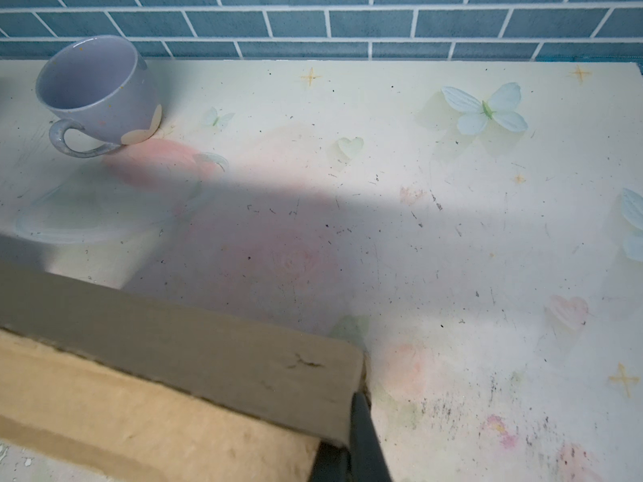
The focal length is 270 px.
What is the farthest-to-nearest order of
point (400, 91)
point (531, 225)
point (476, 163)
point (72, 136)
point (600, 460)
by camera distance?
point (72, 136), point (400, 91), point (476, 163), point (531, 225), point (600, 460)

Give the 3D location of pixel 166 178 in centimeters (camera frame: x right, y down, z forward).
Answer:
(-20.0, -7.6, 38.1)

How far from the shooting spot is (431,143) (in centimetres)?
34.7

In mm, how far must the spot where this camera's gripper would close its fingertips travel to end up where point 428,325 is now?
201

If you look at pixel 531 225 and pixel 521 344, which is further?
pixel 531 225

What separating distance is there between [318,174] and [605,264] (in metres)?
0.332

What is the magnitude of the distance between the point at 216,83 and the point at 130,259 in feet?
0.891

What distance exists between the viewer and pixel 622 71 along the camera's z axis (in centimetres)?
35.0

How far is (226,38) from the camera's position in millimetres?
466

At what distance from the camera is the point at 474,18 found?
37.6cm

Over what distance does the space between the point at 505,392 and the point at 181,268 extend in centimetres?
35.6

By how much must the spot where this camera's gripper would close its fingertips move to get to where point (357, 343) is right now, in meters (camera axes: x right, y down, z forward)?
(0.030, 0.042, 0.175)

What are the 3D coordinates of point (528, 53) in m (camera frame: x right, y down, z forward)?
(0.318, -0.268, 0.400)

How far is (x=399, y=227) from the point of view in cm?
30.9

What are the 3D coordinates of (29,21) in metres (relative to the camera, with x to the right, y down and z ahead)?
(-0.469, -0.333, 0.506)

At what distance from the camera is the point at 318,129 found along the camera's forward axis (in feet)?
1.244

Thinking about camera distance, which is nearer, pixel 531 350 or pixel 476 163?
pixel 531 350

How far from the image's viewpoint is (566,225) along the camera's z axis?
282 mm

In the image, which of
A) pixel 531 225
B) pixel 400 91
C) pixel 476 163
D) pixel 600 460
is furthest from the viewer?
pixel 400 91

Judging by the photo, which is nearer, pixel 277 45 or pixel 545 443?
pixel 545 443

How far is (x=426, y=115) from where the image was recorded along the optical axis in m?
0.365

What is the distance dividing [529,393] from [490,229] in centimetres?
15.6

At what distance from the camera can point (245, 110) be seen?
411mm

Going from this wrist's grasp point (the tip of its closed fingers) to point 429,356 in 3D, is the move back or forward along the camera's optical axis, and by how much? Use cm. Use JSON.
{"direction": "forward", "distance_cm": 16.1}

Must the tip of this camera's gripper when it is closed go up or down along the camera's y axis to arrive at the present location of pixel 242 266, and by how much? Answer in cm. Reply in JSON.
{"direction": "up", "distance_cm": 2.6}

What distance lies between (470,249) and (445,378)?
0.130 m

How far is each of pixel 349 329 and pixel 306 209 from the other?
143 mm
